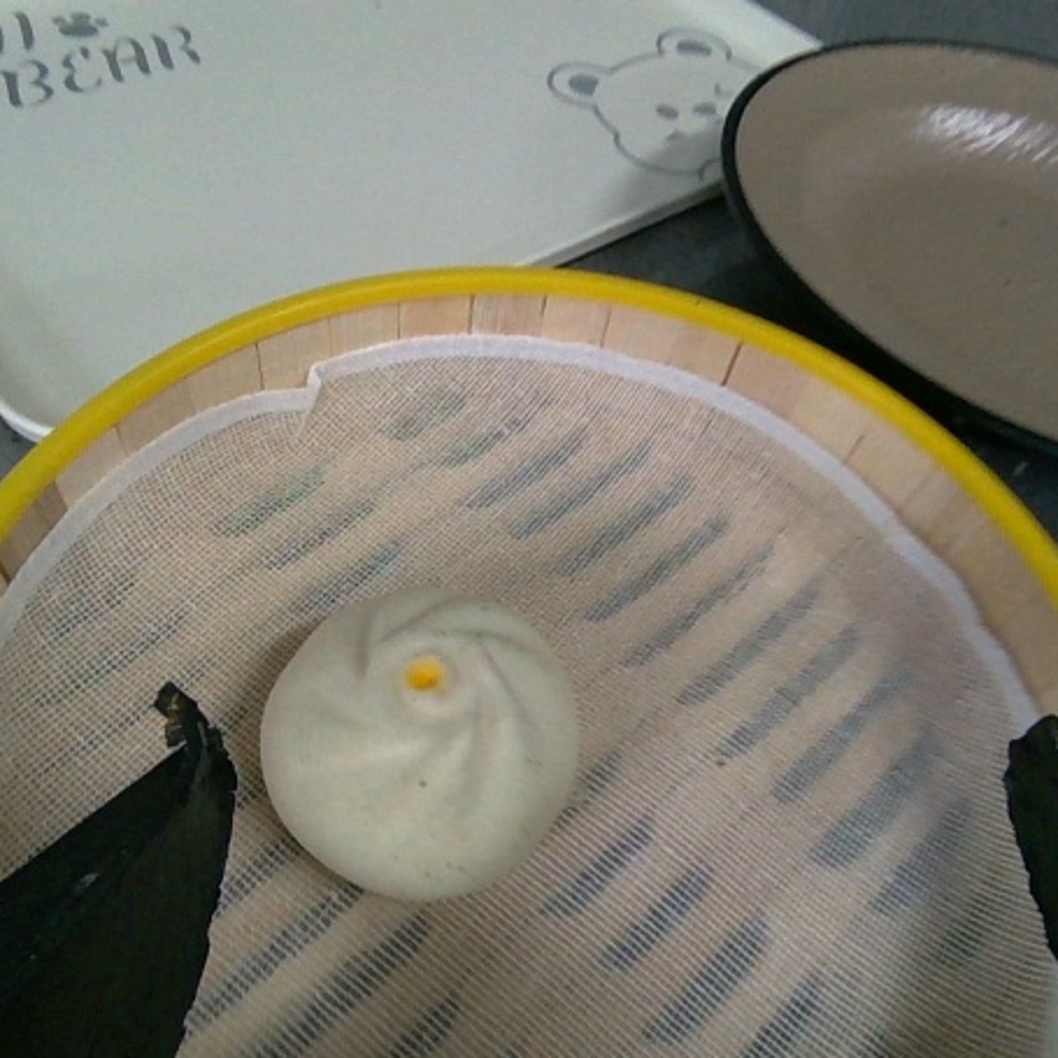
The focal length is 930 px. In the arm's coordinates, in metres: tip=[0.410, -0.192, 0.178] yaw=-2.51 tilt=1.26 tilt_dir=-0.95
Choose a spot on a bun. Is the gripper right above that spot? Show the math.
Bun: at (419, 745)
Spot straight below the gripper: (555, 998)
Gap right in the image ≈ -0.025 m
Gap up in the image ≈ 0.028 m
Image right, in the arm's axes = (cos(yaw), sin(yaw)) = (cos(-2.51), sin(-2.51)) = (-0.807, -0.590)
Image up, in the arm's axes = (-sin(yaw), cos(yaw)) = (0.590, -0.807)
Move = gap right * image right + gap up * image up = -0.025 * (-0.807, -0.590) + 0.028 * (0.590, -0.807) = (0.037, -0.008) m
Goal = tip + move = (0.410, -0.192) + (0.037, -0.008) = (0.447, -0.200) m
Distance to move = sqrt(0.037^2 + (-0.008)^2) = 0.038 m
Lined up (within 0.02 m)? 0.038 >= 0.02, so no
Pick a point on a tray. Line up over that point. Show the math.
Tray: at (254, 175)
Spot straight below the gripper: (555, 998)
Gap right in the image ≈ -0.106 m
Gap up in the image ≈ 0.277 m
Image right, in the arm's axes = (cos(yaw), sin(yaw)) = (cos(-2.51), sin(-2.51)) = (-0.807, -0.590)
Image up, in the arm's axes = (-sin(yaw), cos(yaw)) = (0.590, -0.807)
Move = gap right * image right + gap up * image up = -0.106 * (-0.807, -0.590) + 0.277 * (0.590, -0.807) = (0.249, -0.161) m
Goal = tip + move = (0.410, -0.192) + (0.249, -0.161) = (0.659, -0.353) m
Distance to move = sqrt(0.249^2 + (-0.161)^2) = 0.297 m
Lined up already (within 0.02 m)? 0.297 >= 0.02, so no
